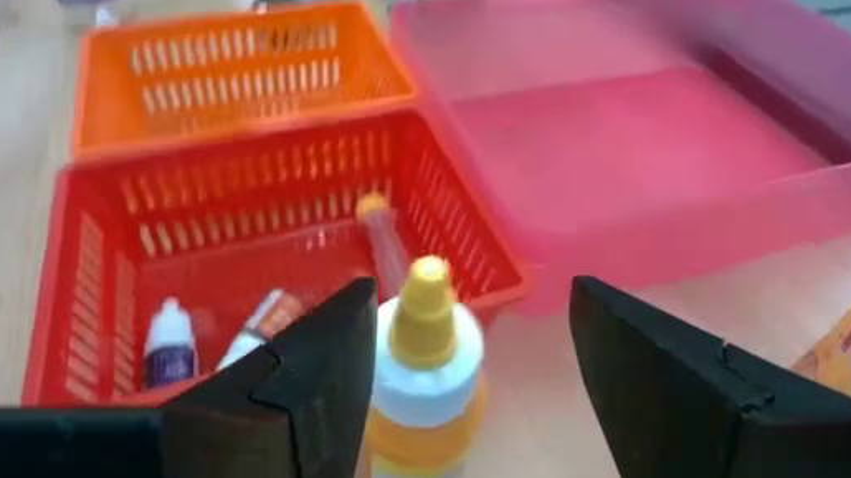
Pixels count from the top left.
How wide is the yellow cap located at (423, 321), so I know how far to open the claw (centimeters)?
1.1 centimeters
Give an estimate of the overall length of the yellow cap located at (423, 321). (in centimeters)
2.4 centimeters
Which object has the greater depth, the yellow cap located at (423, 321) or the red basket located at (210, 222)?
the red basket
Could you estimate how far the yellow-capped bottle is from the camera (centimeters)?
11.1 centimeters
